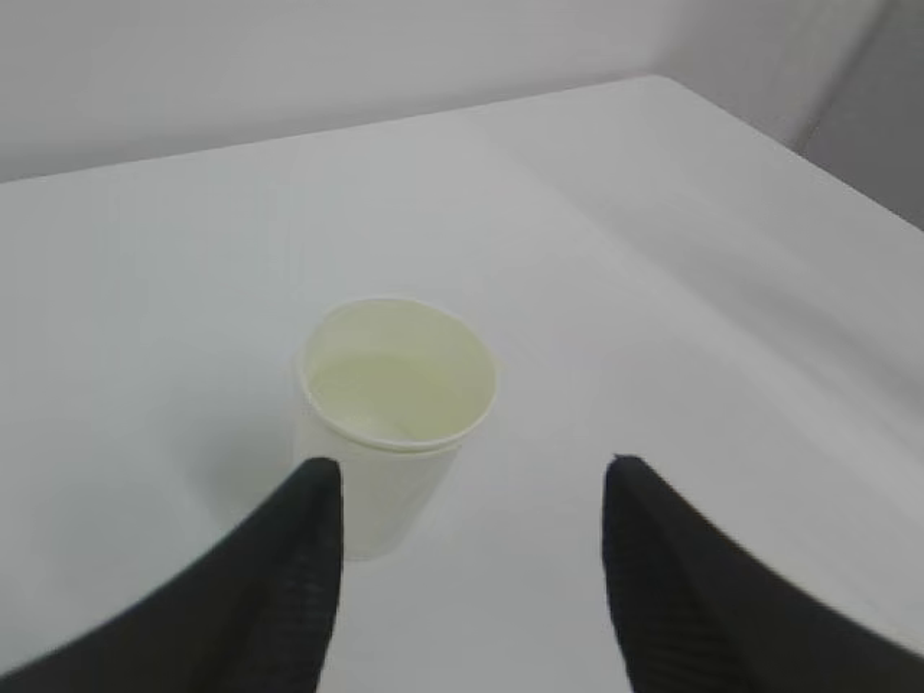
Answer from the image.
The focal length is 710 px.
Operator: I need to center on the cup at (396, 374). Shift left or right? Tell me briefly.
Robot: left
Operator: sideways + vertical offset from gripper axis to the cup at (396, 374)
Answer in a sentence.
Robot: The gripper should go 3.0 cm to the left and 5.1 cm down.
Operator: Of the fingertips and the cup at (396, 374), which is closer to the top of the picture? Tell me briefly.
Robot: The cup at (396, 374) is closer to the top edge than the fingertips.
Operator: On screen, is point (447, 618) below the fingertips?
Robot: Yes.
